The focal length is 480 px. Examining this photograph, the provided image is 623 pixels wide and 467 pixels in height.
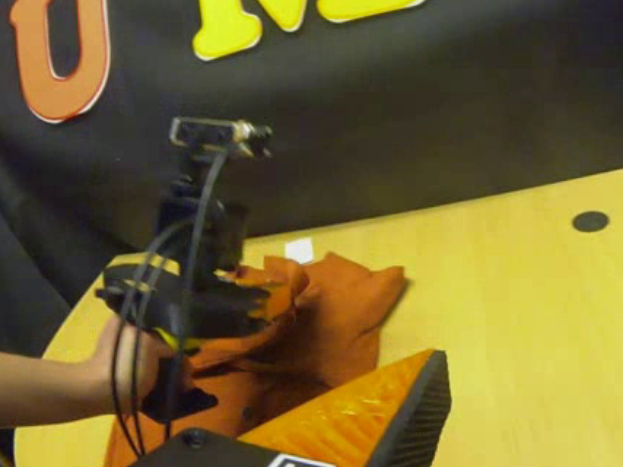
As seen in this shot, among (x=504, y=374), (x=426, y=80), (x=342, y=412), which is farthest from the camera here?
(x=426, y=80)

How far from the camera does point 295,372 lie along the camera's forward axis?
0.501 metres

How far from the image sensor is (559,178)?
650 millimetres

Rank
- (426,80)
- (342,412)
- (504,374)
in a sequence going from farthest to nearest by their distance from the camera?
(426,80) → (504,374) → (342,412)

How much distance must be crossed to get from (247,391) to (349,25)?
1.710 feet

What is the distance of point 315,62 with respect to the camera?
622 millimetres

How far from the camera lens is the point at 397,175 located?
2.356ft

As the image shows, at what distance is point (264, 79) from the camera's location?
660 mm

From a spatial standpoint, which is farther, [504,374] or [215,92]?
[215,92]

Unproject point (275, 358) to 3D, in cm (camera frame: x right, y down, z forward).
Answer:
(-5.3, 15.4, 51.7)

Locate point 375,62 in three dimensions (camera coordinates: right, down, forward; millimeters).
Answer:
(74, -259, 597)

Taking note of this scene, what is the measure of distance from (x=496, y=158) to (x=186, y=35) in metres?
0.539

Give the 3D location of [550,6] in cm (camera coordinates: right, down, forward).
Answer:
(28.3, -33.6, 47.7)

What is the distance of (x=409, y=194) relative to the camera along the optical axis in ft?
2.424

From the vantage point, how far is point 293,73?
0.642 m

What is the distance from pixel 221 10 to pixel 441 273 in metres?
0.523

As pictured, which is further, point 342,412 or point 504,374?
point 504,374

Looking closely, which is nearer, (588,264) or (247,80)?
(588,264)

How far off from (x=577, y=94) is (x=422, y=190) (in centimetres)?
29.6

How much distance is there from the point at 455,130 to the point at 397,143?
0.298ft

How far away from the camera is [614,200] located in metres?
0.551

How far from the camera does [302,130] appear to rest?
697mm

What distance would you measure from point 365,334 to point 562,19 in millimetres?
519
